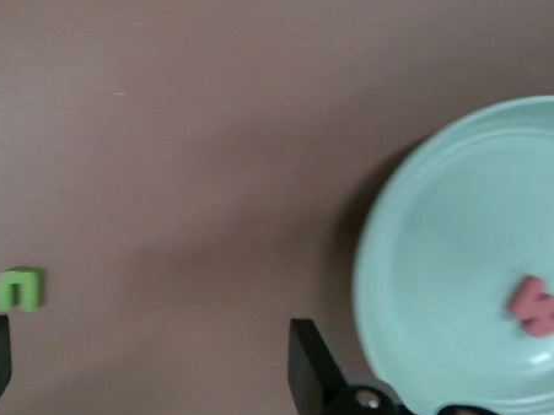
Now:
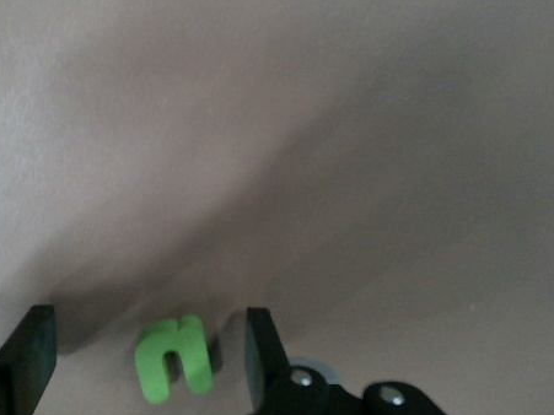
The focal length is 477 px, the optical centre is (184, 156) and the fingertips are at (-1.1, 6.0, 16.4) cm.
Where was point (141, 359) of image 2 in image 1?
out of view
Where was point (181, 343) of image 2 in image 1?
[23, 279]
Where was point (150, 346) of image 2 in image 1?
[3, 278]
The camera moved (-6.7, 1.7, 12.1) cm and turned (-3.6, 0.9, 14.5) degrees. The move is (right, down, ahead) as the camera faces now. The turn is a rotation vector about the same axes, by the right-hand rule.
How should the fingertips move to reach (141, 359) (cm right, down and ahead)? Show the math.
Match in image 1: out of view, so can't triangulate
Depth by eye ≈ 15.0 cm
Right of the camera = (x - centre x) × depth / focal length = (141 - 184) × 15.0 / 477 = -1.4 cm
Down from the camera = (y - centre y) × depth / focal length = (359 - 156) × 15.0 / 477 = 6.4 cm
From the fingertips = (right, down, depth) - fingertips = (-1.4, 6.4, 15.0) - (-1.1, 6.0, 16.4) = (-0.3, 0.4, -1.4) cm
Would closing now pinch that exact spot? yes
